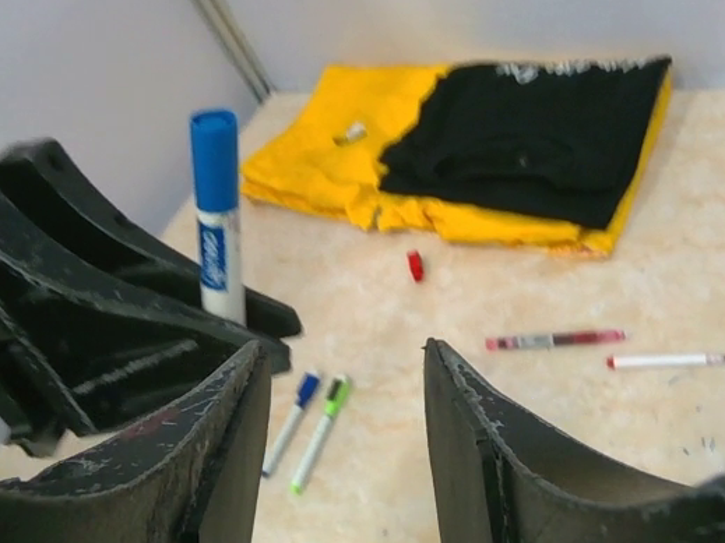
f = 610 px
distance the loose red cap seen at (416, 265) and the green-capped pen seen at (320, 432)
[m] 0.192 m.
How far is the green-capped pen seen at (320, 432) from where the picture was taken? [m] 0.553 m.
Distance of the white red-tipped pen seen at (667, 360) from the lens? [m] 0.470 m.
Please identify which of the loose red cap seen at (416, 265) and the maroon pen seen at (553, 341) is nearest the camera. The maroon pen.
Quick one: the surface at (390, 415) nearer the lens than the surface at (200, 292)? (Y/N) N.
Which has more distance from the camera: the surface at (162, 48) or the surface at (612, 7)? The surface at (162, 48).
